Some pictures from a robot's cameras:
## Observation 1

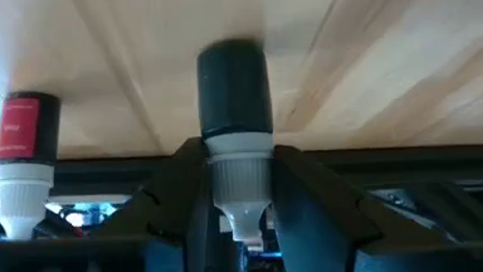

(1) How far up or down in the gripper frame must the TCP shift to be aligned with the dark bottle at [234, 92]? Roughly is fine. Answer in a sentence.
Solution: Relative to where the jaws point in the wrist view, the dark bottle at [234, 92] is 2 centimetres up.
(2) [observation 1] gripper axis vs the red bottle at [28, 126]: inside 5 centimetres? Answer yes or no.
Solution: no
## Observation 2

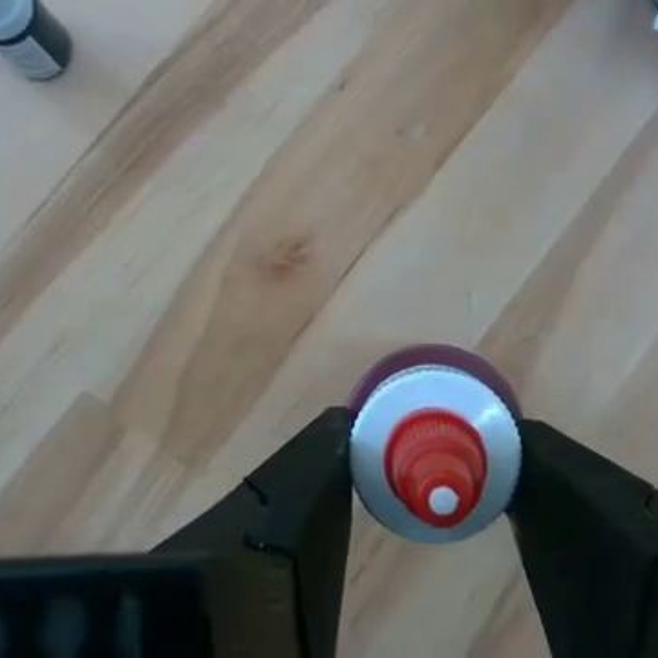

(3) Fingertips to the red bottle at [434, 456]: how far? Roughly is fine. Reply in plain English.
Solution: Distance from the fingertips to the red bottle at [434, 456]: 2 centimetres.
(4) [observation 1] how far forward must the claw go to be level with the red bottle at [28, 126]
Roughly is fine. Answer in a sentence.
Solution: Moving straight along its axis, the tool tip reaches the level of the red bottle at [28, 126] after 2 centimetres.
